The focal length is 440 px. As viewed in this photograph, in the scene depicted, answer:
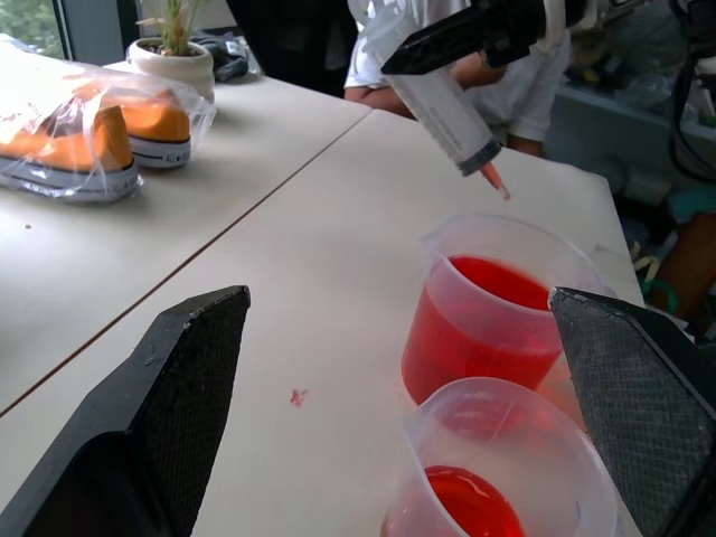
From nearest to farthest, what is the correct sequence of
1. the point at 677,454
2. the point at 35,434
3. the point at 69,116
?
the point at 677,454
the point at 35,434
the point at 69,116

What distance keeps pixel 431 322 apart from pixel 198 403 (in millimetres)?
173

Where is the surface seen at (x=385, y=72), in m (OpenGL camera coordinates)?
(0.018, 0.128, -0.284)

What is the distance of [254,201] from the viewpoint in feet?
1.378

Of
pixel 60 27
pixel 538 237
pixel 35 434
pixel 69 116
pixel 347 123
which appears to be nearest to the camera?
pixel 35 434

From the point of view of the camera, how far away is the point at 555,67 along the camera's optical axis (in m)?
0.959

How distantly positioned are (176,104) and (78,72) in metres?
0.079

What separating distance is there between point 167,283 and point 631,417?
30.0 cm

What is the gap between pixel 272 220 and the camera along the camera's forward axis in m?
0.398

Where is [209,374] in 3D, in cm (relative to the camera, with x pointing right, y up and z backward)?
(-2.6, -1.8, -7.7)

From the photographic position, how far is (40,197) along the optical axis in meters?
0.360

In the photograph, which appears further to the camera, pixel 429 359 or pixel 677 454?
pixel 429 359

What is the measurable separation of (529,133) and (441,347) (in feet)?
3.091

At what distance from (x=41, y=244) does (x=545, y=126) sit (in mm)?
1028

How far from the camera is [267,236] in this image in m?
0.378

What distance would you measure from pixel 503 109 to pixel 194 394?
105.8 cm

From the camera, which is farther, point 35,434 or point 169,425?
point 35,434

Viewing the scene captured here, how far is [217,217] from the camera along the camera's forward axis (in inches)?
15.25

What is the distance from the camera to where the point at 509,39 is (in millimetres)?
273

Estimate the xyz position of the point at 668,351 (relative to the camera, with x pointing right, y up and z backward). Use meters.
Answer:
(0.046, -0.012, -0.065)

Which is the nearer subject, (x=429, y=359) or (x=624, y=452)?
(x=624, y=452)

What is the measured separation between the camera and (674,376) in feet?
0.202

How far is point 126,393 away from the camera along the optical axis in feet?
0.199
